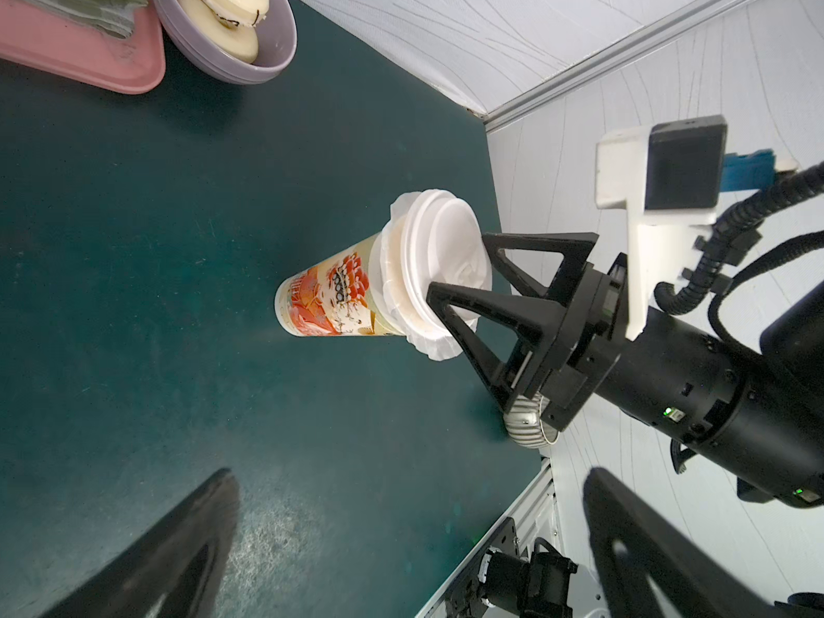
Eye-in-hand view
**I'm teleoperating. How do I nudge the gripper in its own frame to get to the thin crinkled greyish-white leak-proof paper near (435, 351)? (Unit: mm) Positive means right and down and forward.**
+16, +46, +129

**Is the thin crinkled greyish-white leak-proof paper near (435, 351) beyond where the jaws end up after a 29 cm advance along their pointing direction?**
No.

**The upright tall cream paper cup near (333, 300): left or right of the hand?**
left

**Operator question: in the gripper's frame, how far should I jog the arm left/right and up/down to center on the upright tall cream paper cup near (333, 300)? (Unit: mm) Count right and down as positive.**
-61, +38

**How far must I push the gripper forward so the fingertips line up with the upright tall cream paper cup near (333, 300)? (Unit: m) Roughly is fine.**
0.18

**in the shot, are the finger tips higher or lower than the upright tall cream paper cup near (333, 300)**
Lower.

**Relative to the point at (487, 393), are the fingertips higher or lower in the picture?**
Lower.

